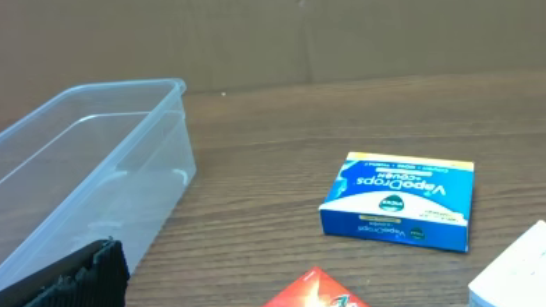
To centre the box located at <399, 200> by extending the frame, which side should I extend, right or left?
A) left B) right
B

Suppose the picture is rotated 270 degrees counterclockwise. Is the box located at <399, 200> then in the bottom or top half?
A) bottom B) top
A

